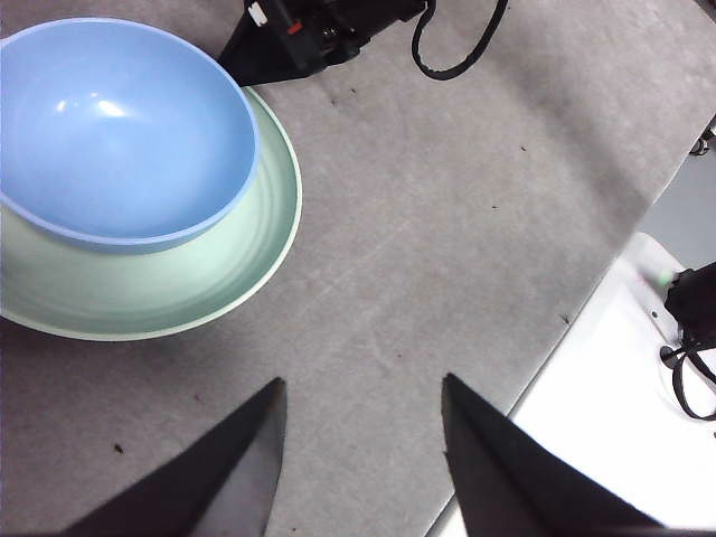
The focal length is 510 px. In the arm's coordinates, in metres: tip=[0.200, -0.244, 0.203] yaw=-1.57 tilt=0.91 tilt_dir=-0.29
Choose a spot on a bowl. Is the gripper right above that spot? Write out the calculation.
Bowl: pixel (112, 124)
Spot straight below the gripper: (253, 480)
Error right in the picture ≈ -0.105 m
Error up in the picture ≈ 0.180 m
Picture right, in the arm's axes = (cos(yaw), sin(yaw)) = (cos(-1.57), sin(-1.57)) = (0.001, -1.000)
Picture up, in the arm's axes = (-sin(yaw), cos(yaw)) = (1.000, 0.001)
Move = error right × picture right + error up × picture up = -0.105 × (0.001, -1.000) + 0.180 × (1.000, 0.001) = (0.180, 0.105) m
Goal = tip + move = (0.200, -0.244) + (0.180, 0.105) = (0.380, -0.139) m
Distance to move = √(0.180² + 0.105²) = 0.208 m
Lined up (within 0.02 m)? 0.208 ≥ 0.02, so no
